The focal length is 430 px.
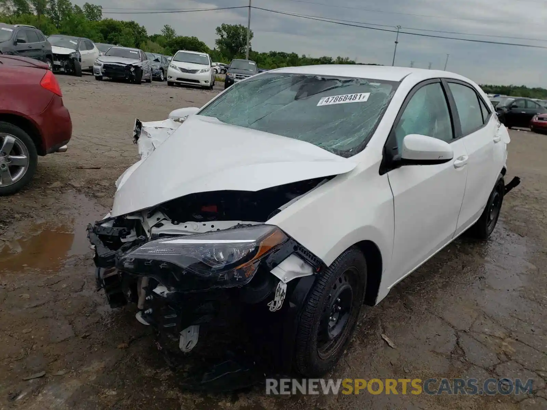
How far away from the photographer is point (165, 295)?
186cm

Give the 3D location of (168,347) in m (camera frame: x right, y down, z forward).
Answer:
(-0.50, 0.67, 2.04)

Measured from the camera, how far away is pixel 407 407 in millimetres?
2250

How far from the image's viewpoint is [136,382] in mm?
2225

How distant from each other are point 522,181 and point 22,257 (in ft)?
25.6

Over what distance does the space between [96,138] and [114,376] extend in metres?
6.07

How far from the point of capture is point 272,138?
262 cm

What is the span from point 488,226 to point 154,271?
3.88 m

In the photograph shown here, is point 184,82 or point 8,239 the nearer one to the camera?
point 8,239

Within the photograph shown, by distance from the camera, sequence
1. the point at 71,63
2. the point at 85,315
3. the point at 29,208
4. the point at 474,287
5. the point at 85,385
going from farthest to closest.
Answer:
the point at 71,63, the point at 29,208, the point at 474,287, the point at 85,315, the point at 85,385

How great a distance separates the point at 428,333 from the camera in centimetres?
292

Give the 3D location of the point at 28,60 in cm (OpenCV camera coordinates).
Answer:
(-276, -163, 487)

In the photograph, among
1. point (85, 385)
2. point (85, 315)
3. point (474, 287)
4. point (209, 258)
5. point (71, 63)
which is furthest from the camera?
point (71, 63)

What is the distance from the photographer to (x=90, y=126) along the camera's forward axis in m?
8.38

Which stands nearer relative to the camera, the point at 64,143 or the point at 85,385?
the point at 85,385

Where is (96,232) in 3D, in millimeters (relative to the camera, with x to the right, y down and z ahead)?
(-977, 154, 2391)

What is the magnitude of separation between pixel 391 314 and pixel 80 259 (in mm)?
2463

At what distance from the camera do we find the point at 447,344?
9.24 ft

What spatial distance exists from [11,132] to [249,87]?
2554 millimetres

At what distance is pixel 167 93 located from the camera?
16297 millimetres

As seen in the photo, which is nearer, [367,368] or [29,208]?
[367,368]

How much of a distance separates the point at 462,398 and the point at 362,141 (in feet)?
4.98

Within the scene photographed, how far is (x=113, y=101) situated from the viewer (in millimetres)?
12039
